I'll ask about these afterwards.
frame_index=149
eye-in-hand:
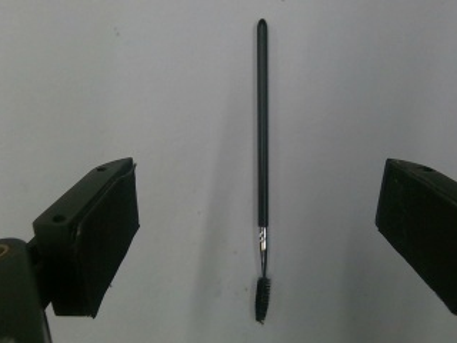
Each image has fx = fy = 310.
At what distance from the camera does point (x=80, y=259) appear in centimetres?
6.7
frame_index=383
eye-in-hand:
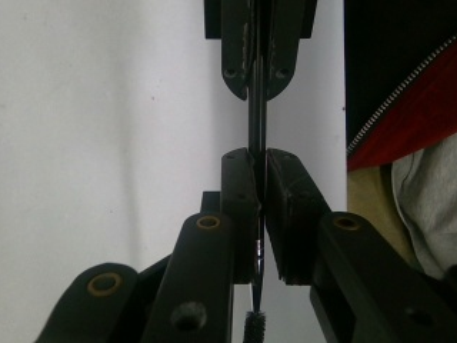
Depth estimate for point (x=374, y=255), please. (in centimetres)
6.3
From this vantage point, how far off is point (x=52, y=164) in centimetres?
17.4
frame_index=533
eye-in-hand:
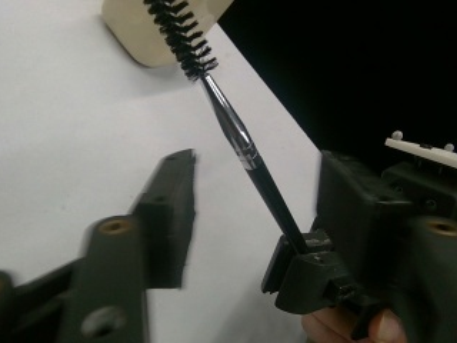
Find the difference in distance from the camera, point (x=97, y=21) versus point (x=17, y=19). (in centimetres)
6.2
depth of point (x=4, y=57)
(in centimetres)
21.6
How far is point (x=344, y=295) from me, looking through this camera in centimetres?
12.6
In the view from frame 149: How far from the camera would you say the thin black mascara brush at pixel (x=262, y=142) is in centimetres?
17.6
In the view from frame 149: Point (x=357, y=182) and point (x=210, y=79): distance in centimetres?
10.2
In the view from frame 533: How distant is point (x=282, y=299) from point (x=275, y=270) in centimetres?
1.1
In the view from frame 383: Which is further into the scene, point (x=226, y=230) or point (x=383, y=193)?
point (x=383, y=193)
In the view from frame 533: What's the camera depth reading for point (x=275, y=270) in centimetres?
12.6
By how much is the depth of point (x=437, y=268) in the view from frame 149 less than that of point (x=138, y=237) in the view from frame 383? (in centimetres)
11.0
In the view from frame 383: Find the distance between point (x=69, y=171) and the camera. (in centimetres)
17.7
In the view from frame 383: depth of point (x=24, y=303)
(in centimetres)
17.9
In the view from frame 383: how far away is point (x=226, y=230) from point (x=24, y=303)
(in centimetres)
17.3
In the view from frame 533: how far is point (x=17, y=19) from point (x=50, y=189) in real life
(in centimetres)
15.0
